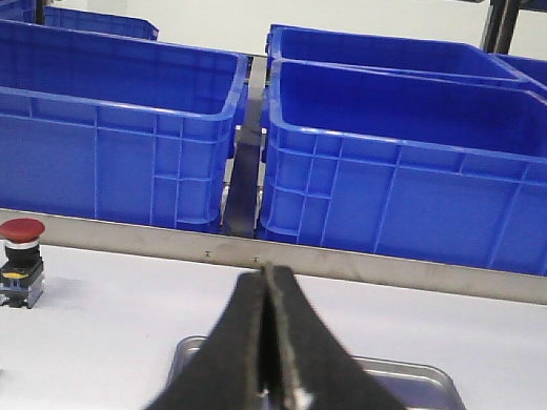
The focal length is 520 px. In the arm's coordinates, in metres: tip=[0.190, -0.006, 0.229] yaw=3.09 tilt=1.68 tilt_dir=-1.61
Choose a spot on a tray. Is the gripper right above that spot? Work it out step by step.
Tray: pixel (419, 377)
Spot straight below the gripper: below the image
Gap right in the image: about 0.152 m
Gap up in the image: about 0.285 m
Image right, in the arm's axes = (cos(yaw), sin(yaw)) = (cos(3.09), sin(3.09)) = (-0.999, 0.052)
Image up, in the arm's axes = (-sin(yaw), cos(yaw)) = (-0.052, -0.999)
Move = gap right * image right + gap up * image up = 0.152 * (-0.999, 0.052) + 0.285 * (-0.052, -0.999) = (-0.167, -0.277) m
Goal = tip + move = (0.190, -0.006) + (-0.167, -0.277) = (0.023, -0.283) m
Length of the move = sqrt((-0.167)^2 + (-0.277)^2) = 0.323 m
Lined up (within 0.02 m)? 0.323 >= 0.02, so no
